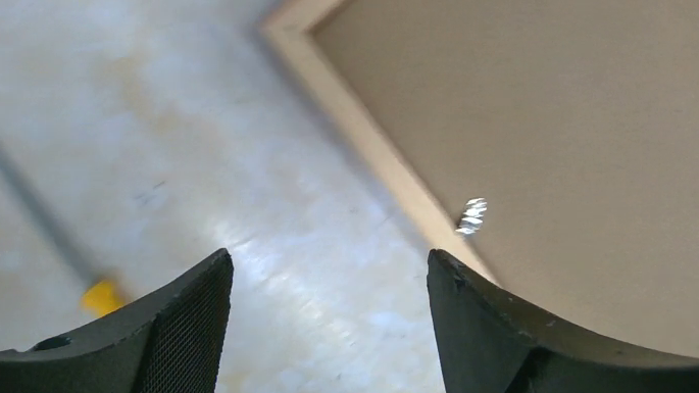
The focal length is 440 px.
What's the forward offset of the yellow-handled screwdriver from the fingertips along the tool axis, in cm? Answer: 2.6
What lateral offset do the fingertips have to make up to be aligned with the yellow-handled screwdriver, in cm? Count right as positive. Answer: -11.7
